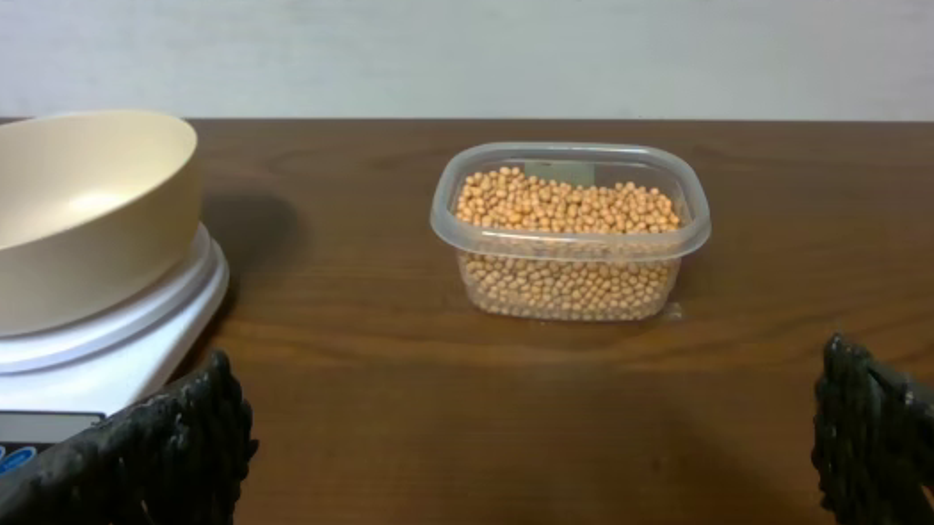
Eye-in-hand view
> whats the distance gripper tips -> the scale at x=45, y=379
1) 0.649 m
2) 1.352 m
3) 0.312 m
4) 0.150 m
3) 0.312 m
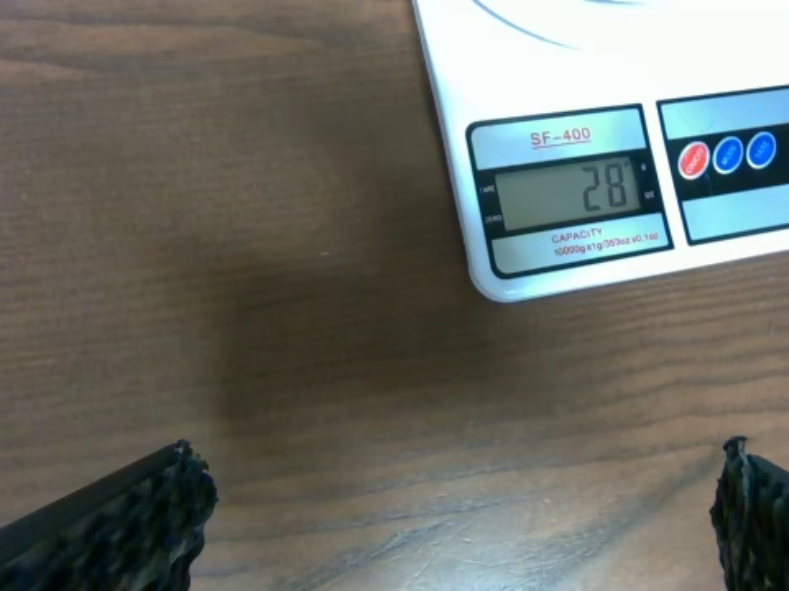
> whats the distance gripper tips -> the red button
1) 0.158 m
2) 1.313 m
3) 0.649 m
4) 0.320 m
1) 0.158 m
